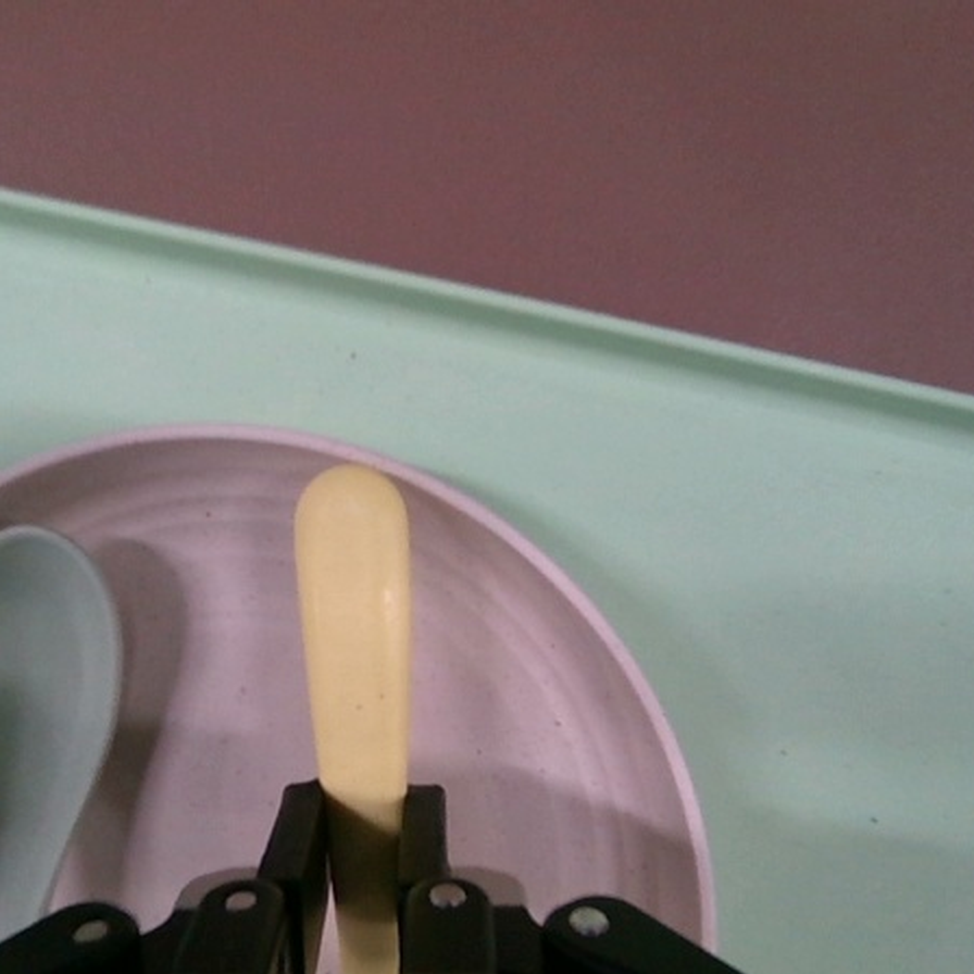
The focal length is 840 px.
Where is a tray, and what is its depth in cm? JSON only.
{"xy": [846, 570], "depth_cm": 18.4}
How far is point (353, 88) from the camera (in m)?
0.19
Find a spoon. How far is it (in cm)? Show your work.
Location: (35, 609)
Edges: (30, 526), (57, 871)
Apparent span = √((57 - 30)² + (871 - 526)²) = 346 px
Real span ≈ 7.4 cm
Distance from the camera = focal length · real span / apparent span = 840 · 7.4 / 346 = 18.0 cm
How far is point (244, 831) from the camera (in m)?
0.19
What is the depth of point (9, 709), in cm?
18.3
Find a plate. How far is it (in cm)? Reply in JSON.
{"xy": [538, 722], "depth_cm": 18.6}
